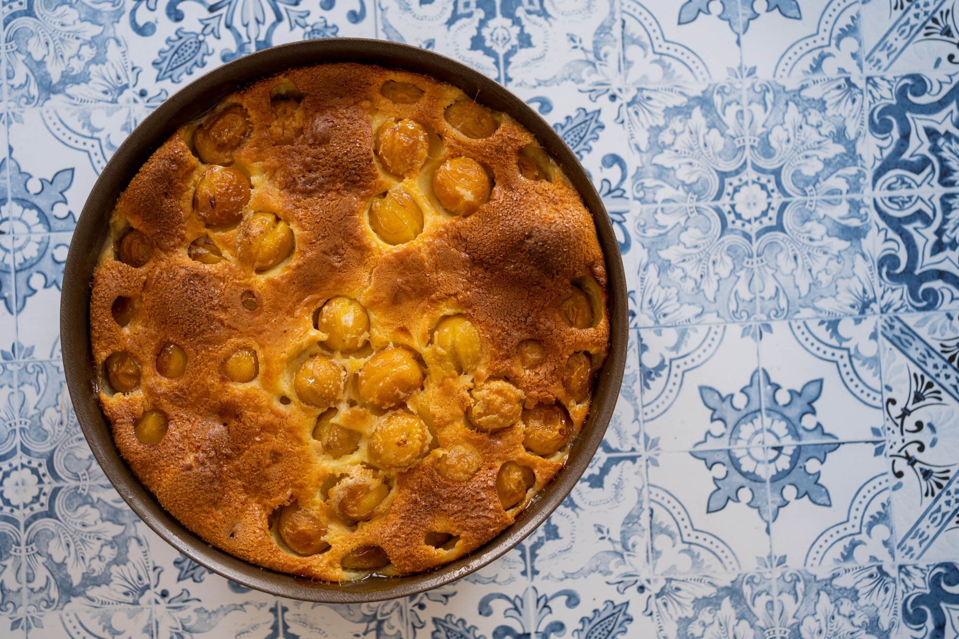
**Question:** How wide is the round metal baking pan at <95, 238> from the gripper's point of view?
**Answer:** Probably around 0.264 metres.

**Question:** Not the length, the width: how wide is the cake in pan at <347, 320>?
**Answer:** That'd be about 0.242 metres.

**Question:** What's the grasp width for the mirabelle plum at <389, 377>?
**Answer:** I'd put it at 0.030 metres.

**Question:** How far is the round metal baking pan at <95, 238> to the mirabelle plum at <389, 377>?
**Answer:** Best guess: 0.154 metres.

